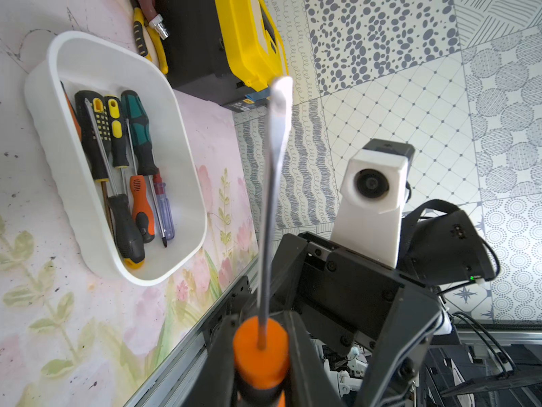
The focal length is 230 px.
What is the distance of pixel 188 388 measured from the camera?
0.354 metres

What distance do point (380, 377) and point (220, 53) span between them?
41.4cm

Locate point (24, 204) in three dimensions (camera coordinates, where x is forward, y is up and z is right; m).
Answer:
(0.195, 0.000, -0.224)

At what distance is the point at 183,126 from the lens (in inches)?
12.94

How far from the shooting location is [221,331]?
84 millimetres

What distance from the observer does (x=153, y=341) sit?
0.308m

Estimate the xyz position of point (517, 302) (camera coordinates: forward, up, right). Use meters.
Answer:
(0.627, -0.239, 0.636)

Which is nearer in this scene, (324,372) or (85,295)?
(324,372)

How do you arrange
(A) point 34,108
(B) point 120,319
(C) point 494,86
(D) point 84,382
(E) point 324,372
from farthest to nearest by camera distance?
(C) point 494,86 → (B) point 120,319 → (D) point 84,382 → (A) point 34,108 → (E) point 324,372

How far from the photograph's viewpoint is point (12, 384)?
17.6cm

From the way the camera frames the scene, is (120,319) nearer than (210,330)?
Yes

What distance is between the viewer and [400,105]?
0.627m

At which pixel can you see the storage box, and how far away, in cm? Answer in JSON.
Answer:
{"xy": [51, 53], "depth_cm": 17.5}

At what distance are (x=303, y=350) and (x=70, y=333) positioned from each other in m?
0.264

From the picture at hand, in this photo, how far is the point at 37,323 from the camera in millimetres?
195

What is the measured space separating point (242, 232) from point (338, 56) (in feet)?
1.772

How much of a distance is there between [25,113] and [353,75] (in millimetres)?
692

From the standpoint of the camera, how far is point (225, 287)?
19.85 inches
